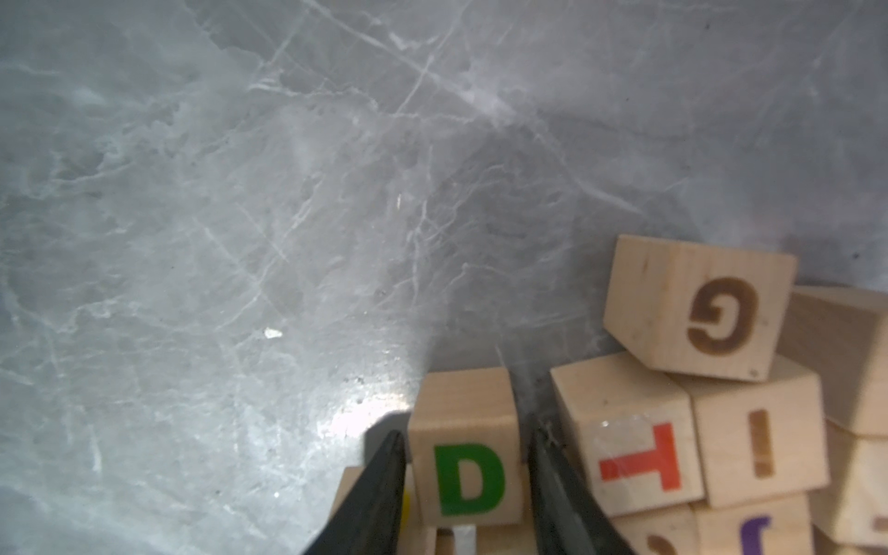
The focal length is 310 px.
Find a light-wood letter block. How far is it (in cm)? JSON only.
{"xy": [695, 307], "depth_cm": 7.5}
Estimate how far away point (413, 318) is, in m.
0.11
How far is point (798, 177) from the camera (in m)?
0.10
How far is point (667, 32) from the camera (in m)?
0.09
